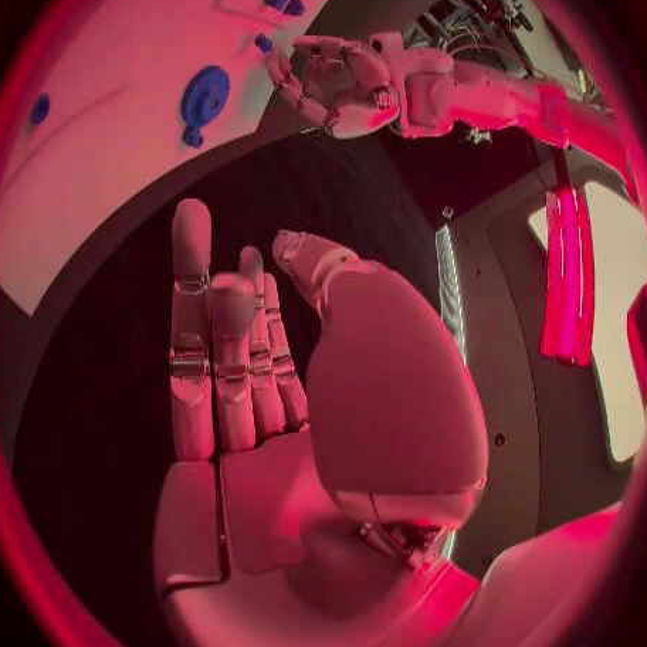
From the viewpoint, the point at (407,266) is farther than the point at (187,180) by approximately 49.0 in.
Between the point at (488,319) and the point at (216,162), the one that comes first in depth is the point at (216,162).
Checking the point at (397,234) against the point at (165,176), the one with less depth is the point at (165,176).
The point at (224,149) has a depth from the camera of 9.3 in.
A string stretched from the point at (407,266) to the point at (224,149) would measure 58.7 in.
